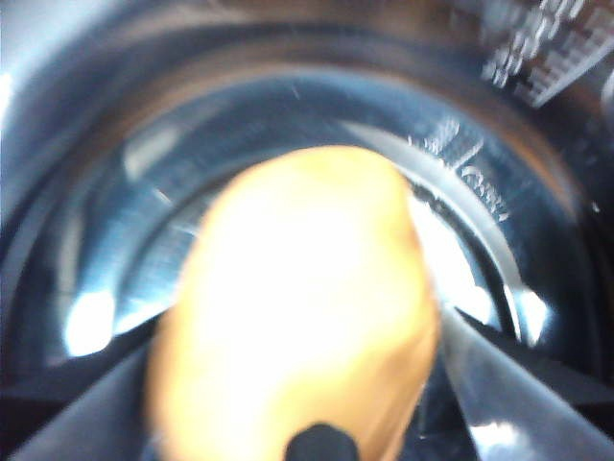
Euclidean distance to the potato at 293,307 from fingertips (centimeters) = 5.3
